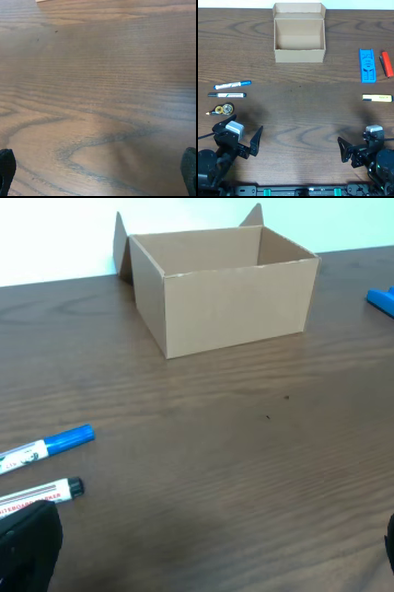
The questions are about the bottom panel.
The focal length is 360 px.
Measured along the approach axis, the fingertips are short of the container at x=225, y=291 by 12.5 in.
